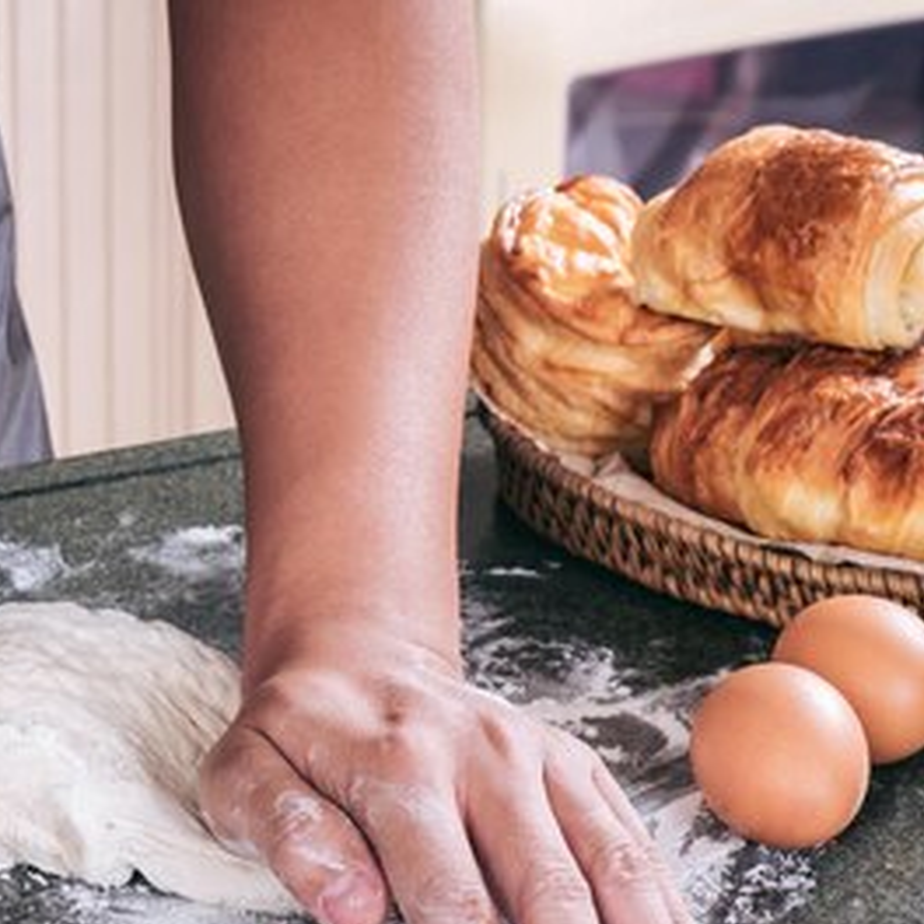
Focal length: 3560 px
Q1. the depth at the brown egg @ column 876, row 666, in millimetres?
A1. Roughly 1024 millimetres from the viewpoint.

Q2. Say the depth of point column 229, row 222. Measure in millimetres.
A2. Depth: 1135 millimetres.

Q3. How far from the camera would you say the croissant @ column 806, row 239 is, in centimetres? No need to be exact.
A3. 111 centimetres from the camera.

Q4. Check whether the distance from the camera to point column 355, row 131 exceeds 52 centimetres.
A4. yes

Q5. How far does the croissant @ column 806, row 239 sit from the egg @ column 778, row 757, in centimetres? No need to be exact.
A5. Estimated: 21 centimetres.

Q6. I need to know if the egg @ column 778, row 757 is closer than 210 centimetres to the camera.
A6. yes

